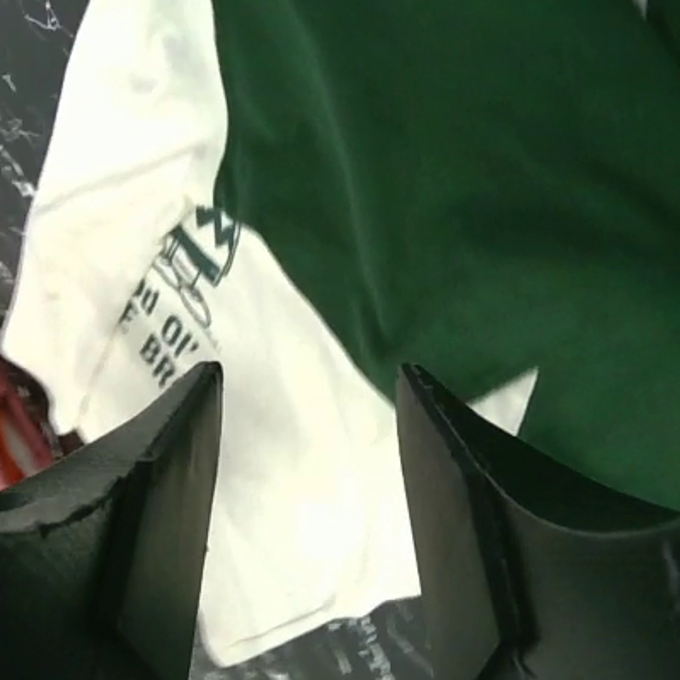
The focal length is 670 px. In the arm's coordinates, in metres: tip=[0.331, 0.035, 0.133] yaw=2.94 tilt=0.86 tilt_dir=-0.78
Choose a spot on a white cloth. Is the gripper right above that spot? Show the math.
White cloth: at (311, 529)
Where the gripper would land: (537, 250)
Offset right in the picture ≈ -0.119 m
Offset up in the picture ≈ -0.211 m
Picture right, in the arm's axes = (cos(yaw), sin(yaw)) = (cos(2.94), sin(2.94)) = (-0.980, 0.200)
Picture up, in the arm's axes = (-sin(yaw), cos(yaw)) = (-0.200, -0.980)
Move = offset right * picture right + offset up * picture up = -0.119 * (-0.980, 0.200) + (-0.211) * (-0.200, -0.980) = (0.159, 0.183) m
New position = tip + move = (0.331, 0.035) + (0.159, 0.183) = (0.490, 0.218) m
Distance to move = sqrt(0.159^2 + 0.183^2) = 0.242 m
Lined up (within 0.02 m)? 0.242 >= 0.02, so no
